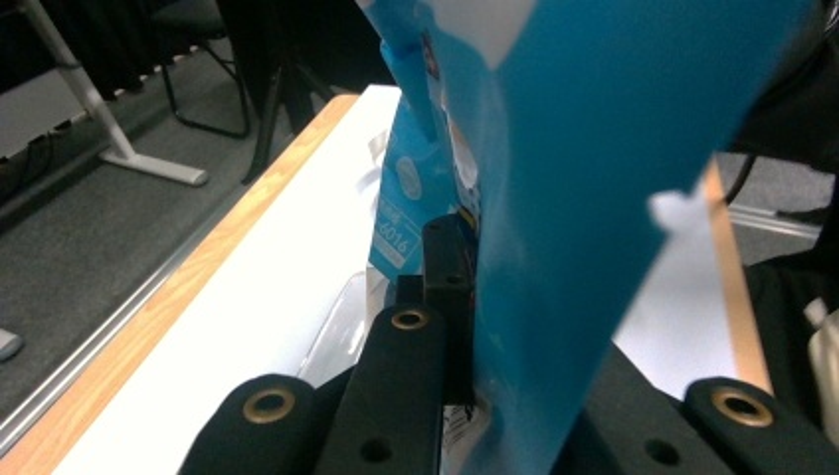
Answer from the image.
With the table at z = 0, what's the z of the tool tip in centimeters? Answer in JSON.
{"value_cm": 26.0}
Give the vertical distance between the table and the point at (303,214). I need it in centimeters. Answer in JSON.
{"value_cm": 0.0}
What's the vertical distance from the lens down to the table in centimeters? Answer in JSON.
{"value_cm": 34.7}
